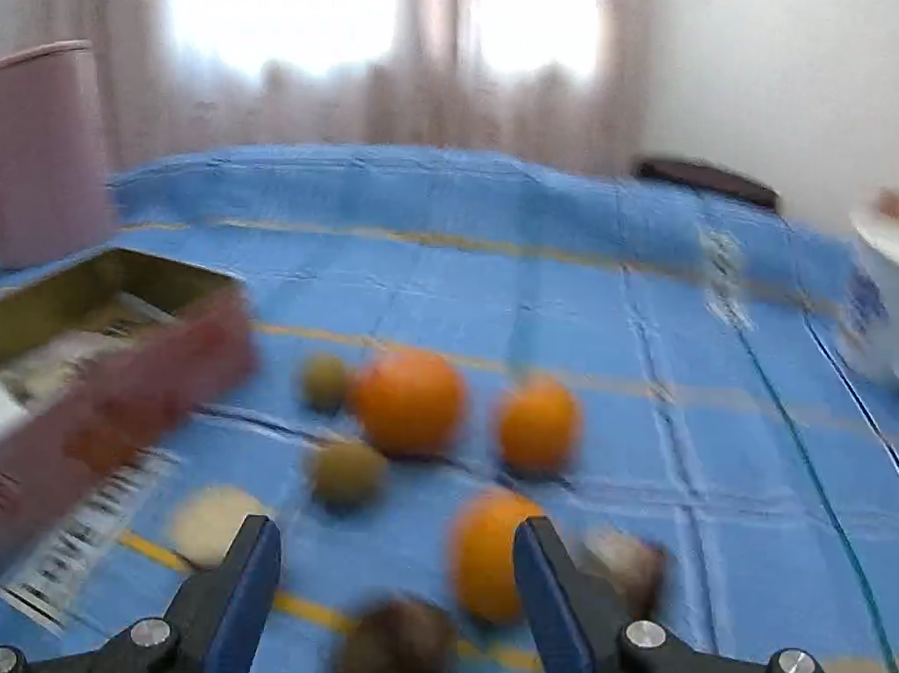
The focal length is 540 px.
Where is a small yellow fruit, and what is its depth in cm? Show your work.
Position in the image: (345, 471)
Endpoints: (310, 475), (384, 475)
Span in the image = 384 − 310 = 74 px
Actual span ≈ 2.7 cm
Depth = focal length × actual span / span in the image = 540 × 2.7 / 74 = 19.7 cm
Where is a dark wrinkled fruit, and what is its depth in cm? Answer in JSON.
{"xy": [394, 661], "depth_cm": 12.0}
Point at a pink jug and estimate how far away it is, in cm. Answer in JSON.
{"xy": [42, 165], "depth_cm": 39.8}
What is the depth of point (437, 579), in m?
0.17
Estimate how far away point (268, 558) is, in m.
0.10
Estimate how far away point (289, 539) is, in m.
0.19
